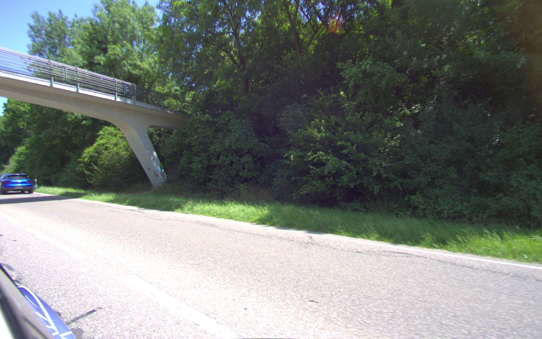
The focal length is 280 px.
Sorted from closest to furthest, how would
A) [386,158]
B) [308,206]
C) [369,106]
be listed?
[386,158]
[308,206]
[369,106]

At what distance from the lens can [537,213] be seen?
7335 millimetres

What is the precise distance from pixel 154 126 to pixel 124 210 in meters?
10.3

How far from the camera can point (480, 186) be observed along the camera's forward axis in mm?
8520

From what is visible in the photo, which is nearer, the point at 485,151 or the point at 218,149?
the point at 485,151

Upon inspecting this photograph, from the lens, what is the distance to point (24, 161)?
45.4 meters

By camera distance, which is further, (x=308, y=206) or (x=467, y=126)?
(x=308, y=206)

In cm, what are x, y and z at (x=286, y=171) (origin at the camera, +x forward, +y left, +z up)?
(1311, -93, -11)

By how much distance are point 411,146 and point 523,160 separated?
3059 millimetres

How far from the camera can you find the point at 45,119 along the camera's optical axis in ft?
118

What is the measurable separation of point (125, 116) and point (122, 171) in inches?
220

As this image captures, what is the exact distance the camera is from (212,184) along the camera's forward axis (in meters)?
15.8

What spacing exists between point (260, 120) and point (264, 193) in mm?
6012

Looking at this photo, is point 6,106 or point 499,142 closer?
point 499,142

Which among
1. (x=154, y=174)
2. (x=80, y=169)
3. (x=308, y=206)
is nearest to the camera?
(x=308, y=206)

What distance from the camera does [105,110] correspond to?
17.6 metres

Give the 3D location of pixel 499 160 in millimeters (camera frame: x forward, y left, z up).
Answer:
(7861, -6500, 217)

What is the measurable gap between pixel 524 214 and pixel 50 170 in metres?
44.2

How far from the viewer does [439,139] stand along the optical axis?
906cm

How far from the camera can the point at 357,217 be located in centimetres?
830

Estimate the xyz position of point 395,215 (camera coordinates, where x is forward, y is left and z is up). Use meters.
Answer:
(9.30, -4.23, -1.50)

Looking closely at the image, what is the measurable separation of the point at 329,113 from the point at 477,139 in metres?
4.87

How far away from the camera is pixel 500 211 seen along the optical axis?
7555 millimetres
